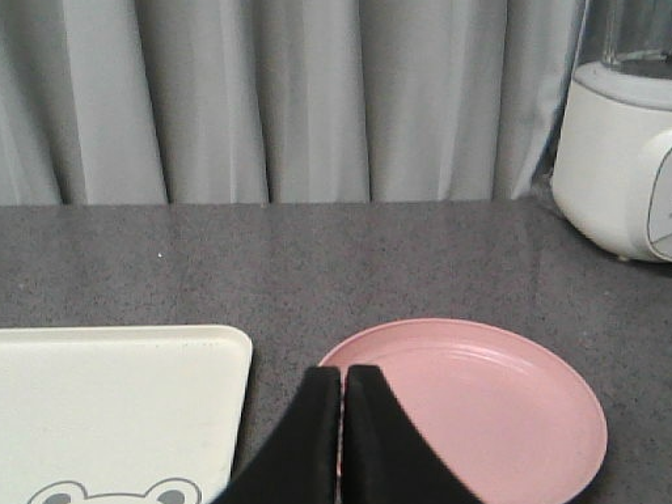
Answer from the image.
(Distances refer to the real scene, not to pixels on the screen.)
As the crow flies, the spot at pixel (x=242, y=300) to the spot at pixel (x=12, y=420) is eight inches.
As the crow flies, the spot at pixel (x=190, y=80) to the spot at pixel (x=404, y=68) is ten inches.
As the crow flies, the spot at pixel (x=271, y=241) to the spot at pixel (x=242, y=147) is five inches.
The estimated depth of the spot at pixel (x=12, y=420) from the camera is eighteen inches.
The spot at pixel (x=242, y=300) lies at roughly twenty-four inches from the camera.
